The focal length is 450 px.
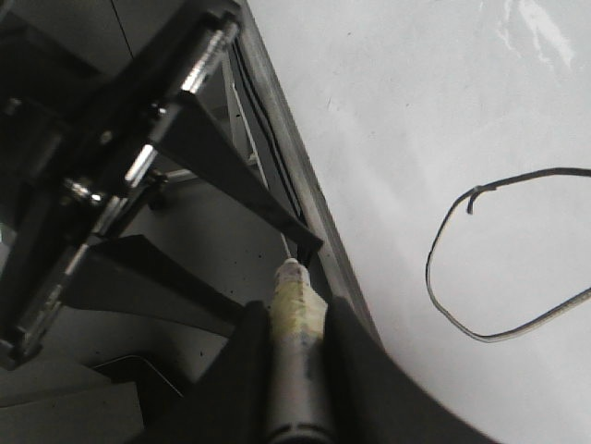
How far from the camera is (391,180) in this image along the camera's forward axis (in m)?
0.264

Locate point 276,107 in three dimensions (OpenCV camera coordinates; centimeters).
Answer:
(-1.7, -8.0, 34.5)

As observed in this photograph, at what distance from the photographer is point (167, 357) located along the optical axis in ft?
3.533

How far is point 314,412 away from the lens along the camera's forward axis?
0.082 meters

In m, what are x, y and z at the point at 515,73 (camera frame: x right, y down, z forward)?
(0.102, -0.065, 0.215)

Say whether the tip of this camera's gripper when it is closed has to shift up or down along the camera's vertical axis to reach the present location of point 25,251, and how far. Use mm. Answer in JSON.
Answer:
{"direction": "up", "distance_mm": 19}

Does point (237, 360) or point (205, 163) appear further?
point (205, 163)

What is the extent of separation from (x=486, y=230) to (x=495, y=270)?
19mm

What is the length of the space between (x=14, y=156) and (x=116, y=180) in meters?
0.031

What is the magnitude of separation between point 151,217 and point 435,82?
1.140 metres

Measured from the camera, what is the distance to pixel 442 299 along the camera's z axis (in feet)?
0.770

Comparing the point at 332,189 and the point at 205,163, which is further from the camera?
the point at 332,189

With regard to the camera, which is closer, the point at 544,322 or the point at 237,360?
the point at 237,360

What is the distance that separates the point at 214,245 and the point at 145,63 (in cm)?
110.7

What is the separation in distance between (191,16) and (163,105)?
33 mm

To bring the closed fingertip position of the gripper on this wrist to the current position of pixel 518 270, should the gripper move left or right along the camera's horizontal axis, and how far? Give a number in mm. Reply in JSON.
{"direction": "right", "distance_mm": 100}

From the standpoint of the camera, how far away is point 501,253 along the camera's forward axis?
0.702ft

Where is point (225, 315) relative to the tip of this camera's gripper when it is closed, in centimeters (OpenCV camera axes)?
(-2.7, 0.5, 4.4)

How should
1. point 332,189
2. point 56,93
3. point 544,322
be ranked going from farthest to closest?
point 332,189 → point 544,322 → point 56,93

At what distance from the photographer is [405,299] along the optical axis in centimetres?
25.1

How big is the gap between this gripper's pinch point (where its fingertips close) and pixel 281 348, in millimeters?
15

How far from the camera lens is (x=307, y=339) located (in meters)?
0.107

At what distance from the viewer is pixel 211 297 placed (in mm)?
166

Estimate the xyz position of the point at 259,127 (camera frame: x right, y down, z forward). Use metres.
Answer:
(-0.032, -0.069, 0.369)

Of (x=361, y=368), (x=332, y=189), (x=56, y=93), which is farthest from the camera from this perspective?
(x=332, y=189)

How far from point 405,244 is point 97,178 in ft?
0.540

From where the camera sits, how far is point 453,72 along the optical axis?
9.41 inches
